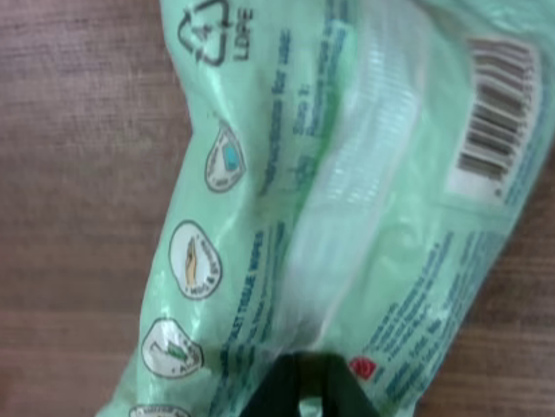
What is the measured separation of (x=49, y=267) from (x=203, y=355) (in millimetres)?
67

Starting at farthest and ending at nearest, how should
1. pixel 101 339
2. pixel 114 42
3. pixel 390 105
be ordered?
pixel 101 339 → pixel 114 42 → pixel 390 105

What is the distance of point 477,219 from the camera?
81 mm

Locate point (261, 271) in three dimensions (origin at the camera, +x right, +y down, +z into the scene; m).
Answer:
(-0.003, 0.012, 0.086)

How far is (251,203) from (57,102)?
6.8 cm

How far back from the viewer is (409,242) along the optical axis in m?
0.084

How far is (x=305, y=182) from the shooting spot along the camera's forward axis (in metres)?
0.086

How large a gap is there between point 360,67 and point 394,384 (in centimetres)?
6.8

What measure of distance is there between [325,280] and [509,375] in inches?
2.26

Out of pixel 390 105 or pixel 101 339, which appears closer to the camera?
pixel 390 105

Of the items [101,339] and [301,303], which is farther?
[101,339]

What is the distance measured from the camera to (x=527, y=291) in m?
0.099

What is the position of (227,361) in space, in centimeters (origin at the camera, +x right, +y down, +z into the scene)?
(-1.0, 3.1, 8.8)

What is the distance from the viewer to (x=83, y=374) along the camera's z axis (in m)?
0.134

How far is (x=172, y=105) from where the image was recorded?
0.109 meters

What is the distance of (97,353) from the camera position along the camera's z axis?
0.431 feet

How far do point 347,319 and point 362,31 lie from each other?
0.057m

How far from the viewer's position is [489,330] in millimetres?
103

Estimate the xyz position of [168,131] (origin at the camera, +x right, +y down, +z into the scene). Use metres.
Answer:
(-0.027, -0.019, 0.111)

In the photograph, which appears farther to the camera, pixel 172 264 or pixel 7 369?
pixel 7 369

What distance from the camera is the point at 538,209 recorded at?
0.095m

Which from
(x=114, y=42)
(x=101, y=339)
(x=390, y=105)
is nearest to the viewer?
(x=390, y=105)

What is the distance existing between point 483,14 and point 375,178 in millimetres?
40
